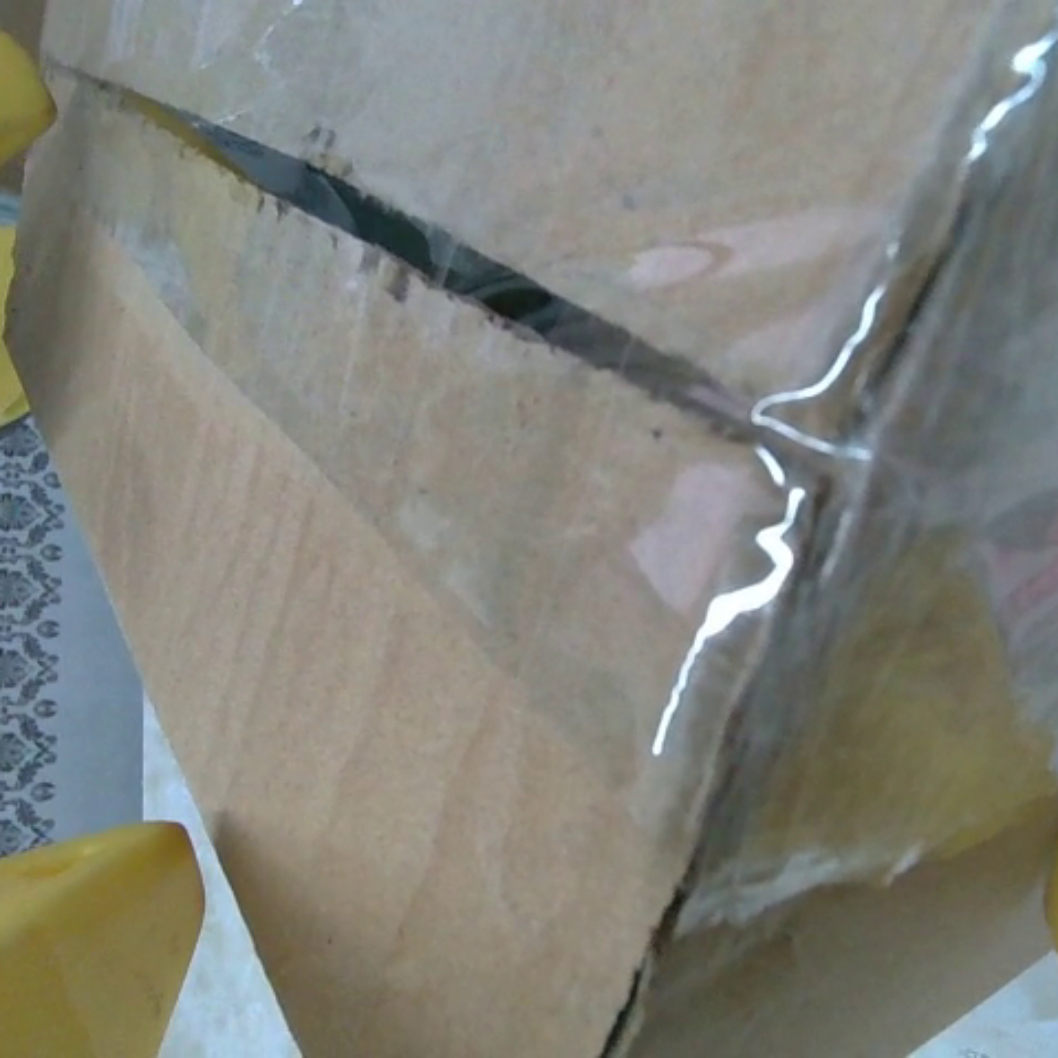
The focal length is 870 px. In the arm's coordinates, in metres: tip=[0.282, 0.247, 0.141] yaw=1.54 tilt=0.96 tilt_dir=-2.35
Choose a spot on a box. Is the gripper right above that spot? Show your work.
Box: at (424, 664)
Where the gripper would land: (625, 865)
Gap right in the picture ≈ 0.004 m
Gap up in the picture ≈ 0.022 m
Picture right, in the arm's axes = (cos(yaw), sin(yaw)) = (cos(1.54), sin(1.54)) = (0.031, 1.000)
Picture up, in the arm's axes = (-sin(yaw), cos(yaw)) = (-1.000, 0.031)
Move = gap right * picture right + gap up * picture up = 0.004 * (0.031, 1.000) + 0.022 * (-1.000, 0.031) = (-0.022, 0.005) m
New position = tip + move = (0.282, 0.247) + (-0.022, 0.005) = (0.260, 0.252) m
Distance to move = sqrt((-0.022)^2 + 0.005^2) = 0.023 m
Lined up (within 0.02 m)? 0.023 >= 0.02, so no
